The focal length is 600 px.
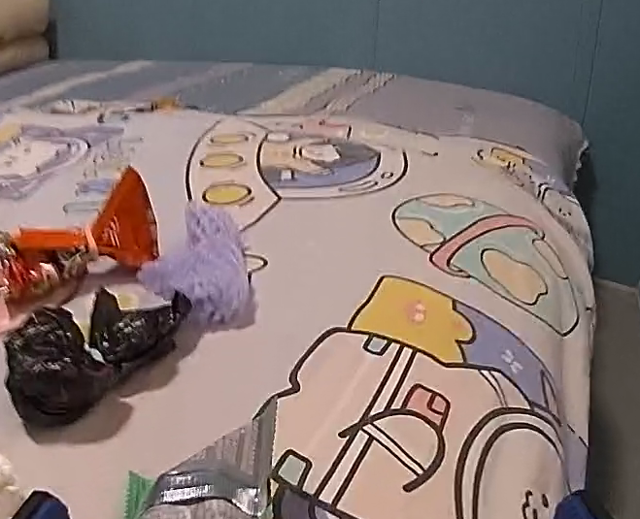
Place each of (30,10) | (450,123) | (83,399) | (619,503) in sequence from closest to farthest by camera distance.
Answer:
1. (83,399)
2. (619,503)
3. (450,123)
4. (30,10)

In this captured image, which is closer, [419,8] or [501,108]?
[501,108]

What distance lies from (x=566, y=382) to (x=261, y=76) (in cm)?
129.9

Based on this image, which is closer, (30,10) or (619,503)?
(619,503)

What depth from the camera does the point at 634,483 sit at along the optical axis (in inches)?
35.22

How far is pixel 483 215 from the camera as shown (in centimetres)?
52.2

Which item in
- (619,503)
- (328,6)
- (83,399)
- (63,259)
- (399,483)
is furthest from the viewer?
(328,6)

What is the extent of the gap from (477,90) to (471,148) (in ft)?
2.490

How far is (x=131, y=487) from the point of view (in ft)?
0.767

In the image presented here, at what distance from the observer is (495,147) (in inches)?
34.71

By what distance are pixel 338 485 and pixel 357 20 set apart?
1.557 metres

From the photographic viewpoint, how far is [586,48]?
4.520ft

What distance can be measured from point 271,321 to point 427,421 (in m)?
0.118

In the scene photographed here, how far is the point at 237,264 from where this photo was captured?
1.200 feet

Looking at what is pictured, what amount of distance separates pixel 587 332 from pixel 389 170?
0.256 metres

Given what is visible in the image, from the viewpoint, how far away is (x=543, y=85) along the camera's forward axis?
1466 mm

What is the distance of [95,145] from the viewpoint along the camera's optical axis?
733 millimetres

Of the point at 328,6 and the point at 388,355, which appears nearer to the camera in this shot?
the point at 388,355

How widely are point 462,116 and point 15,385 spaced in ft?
3.419

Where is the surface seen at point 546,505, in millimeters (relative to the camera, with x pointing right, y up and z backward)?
(118, -125, -274)

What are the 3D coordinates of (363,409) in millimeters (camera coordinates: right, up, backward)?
(21, -72, -279)

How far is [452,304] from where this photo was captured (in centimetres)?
37.5

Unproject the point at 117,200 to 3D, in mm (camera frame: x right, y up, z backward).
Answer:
(-141, 44, -402)
